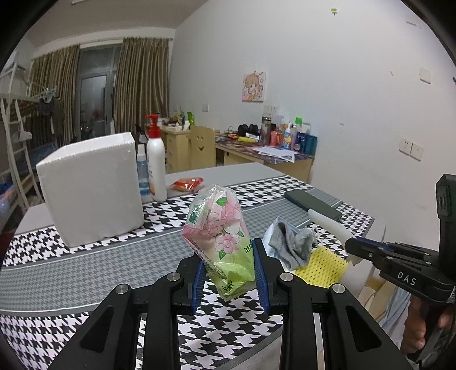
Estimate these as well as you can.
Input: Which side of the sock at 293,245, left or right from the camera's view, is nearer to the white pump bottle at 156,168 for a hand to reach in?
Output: Left.
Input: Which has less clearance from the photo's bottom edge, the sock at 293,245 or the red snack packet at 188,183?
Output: The sock.
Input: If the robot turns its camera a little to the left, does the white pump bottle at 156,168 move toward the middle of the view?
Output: Yes.
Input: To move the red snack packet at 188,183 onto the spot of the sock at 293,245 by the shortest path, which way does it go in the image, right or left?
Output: Right.
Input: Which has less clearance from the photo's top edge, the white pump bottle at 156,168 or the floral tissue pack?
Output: The white pump bottle.
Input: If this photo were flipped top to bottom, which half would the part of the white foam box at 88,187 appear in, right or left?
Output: Left.
